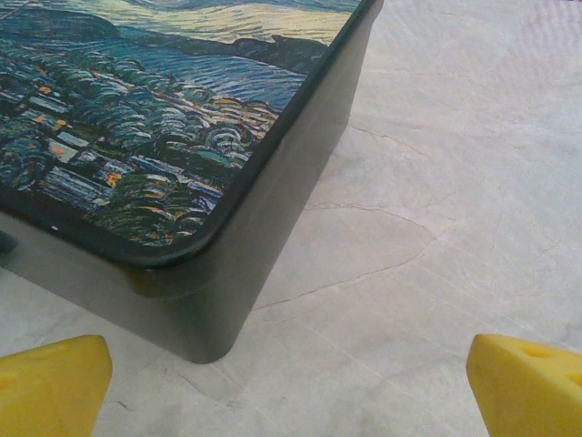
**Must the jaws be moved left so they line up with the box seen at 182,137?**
yes

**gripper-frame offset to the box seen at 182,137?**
left 0.027 m, up 0.052 m, forward 0.021 m

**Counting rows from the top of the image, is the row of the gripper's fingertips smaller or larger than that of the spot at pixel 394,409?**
smaller

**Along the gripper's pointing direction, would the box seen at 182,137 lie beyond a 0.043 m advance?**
no

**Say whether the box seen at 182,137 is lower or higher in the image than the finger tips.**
higher

